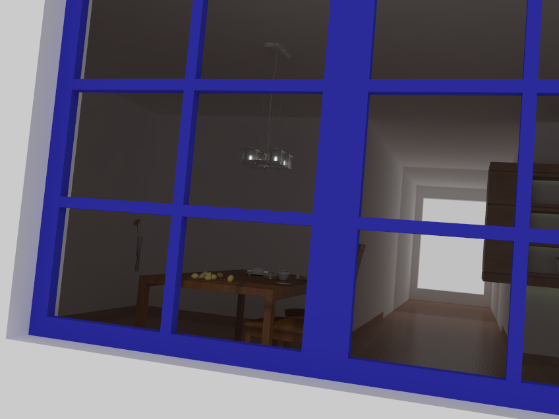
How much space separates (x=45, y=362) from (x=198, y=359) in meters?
0.40

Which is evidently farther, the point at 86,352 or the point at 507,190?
the point at 507,190

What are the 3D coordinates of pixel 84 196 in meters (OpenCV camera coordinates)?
(-2.03, -0.13, 6.15)

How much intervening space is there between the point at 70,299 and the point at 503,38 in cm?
473

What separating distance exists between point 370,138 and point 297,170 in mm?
938

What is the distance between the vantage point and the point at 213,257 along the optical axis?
7.07 meters

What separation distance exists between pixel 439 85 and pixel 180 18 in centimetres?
305

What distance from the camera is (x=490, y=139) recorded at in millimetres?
7192

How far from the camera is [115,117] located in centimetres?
657

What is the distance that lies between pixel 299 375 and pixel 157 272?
20.0 ft

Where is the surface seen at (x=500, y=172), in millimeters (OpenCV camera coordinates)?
(2205, -372, 5782)

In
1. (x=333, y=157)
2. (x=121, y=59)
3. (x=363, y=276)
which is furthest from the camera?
(x=363, y=276)

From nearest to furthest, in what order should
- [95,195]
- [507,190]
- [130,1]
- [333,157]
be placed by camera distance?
[333,157] → [130,1] → [507,190] → [95,195]

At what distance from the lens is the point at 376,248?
7.74 m

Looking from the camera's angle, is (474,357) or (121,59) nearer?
(121,59)

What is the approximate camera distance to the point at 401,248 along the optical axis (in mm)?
10622

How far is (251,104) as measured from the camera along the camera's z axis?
642 centimetres

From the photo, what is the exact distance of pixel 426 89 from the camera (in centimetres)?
137

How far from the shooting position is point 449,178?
11199 mm

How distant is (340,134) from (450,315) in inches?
365

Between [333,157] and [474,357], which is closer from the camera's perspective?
[333,157]

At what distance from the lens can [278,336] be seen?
148 inches

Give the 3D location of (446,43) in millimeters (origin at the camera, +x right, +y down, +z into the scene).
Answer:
(1168, -1159, 4041)
